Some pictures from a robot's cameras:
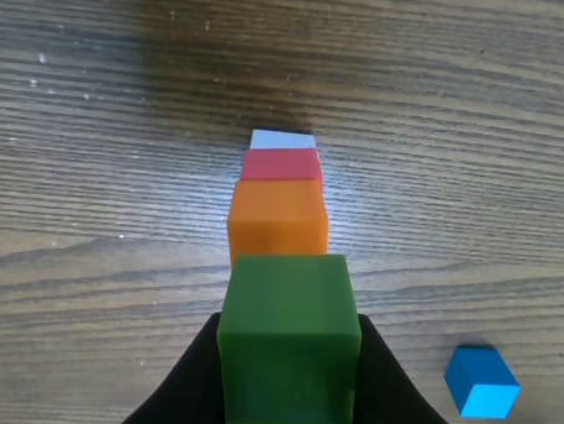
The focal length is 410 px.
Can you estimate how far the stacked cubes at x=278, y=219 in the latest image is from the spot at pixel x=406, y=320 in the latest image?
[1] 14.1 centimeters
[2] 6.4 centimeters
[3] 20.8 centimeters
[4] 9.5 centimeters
1
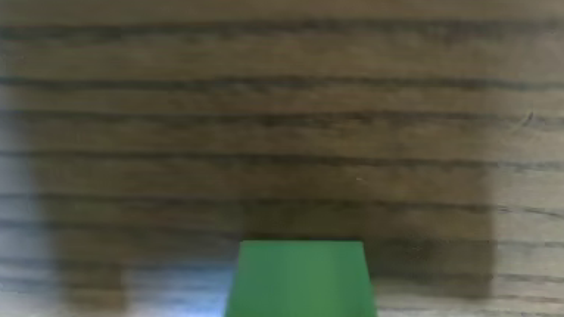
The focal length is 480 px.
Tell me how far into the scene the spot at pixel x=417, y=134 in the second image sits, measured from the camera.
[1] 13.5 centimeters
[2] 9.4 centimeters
2
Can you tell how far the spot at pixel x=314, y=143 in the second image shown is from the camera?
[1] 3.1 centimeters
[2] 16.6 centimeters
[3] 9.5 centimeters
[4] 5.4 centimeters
3
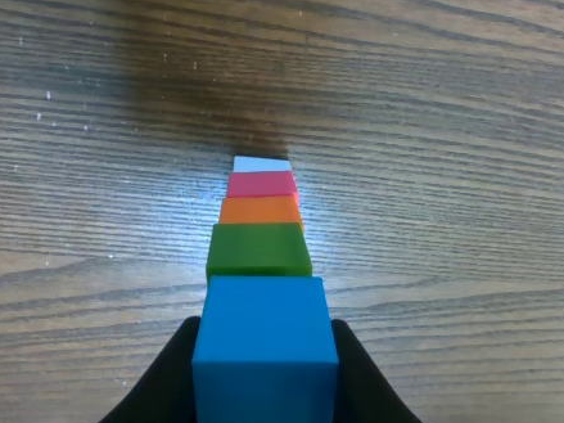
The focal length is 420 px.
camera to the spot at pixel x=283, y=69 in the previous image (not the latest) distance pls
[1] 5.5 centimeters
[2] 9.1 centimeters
2
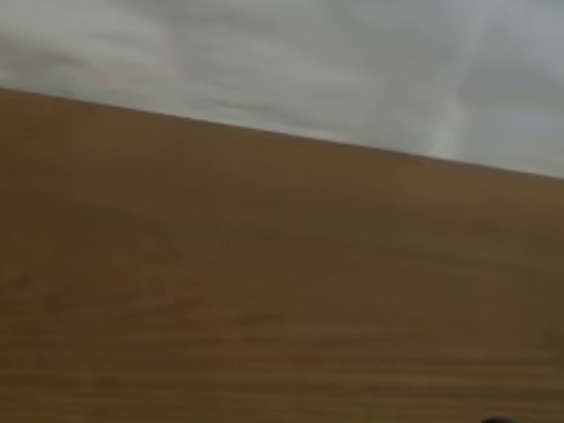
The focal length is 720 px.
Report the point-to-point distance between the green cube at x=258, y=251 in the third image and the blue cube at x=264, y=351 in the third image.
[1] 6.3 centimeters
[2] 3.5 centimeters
2
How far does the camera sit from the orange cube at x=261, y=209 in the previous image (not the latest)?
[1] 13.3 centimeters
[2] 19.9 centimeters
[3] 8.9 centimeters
1
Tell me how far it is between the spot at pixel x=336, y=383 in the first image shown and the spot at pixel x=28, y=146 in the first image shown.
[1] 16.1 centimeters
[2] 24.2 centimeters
1
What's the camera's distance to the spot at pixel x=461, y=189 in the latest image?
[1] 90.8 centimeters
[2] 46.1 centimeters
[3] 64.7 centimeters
3
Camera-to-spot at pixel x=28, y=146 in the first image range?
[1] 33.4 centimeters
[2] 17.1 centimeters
2
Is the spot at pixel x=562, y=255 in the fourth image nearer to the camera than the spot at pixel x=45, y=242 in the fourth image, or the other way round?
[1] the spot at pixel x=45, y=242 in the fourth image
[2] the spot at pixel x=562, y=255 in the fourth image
1
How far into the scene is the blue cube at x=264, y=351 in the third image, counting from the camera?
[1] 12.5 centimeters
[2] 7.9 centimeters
2
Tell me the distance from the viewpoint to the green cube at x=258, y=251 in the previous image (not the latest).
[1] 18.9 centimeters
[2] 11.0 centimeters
2
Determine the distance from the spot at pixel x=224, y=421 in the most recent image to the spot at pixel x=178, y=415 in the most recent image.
2.2 centimeters.
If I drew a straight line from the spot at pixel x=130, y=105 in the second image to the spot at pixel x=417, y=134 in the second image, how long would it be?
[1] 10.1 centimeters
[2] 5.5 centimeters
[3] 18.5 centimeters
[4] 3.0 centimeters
2
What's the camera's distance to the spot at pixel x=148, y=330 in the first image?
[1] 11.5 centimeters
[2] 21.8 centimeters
2
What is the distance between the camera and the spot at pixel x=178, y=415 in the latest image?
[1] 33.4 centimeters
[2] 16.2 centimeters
1
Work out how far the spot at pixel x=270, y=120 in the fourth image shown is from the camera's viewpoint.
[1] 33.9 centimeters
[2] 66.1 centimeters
2
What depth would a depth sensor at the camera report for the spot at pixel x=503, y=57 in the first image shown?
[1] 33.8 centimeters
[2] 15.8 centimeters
2
